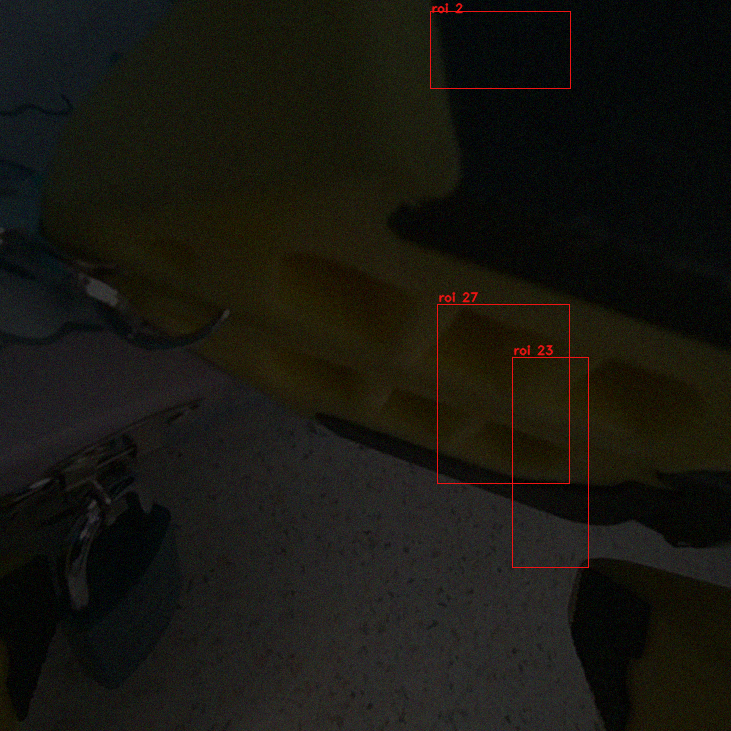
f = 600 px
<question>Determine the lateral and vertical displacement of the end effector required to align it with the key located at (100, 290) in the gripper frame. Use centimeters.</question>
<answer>Left 1.9 centimeters and up 5.4 centimeters</answer>
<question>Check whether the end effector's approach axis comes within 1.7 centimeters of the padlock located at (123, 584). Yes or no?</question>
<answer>No</answer>
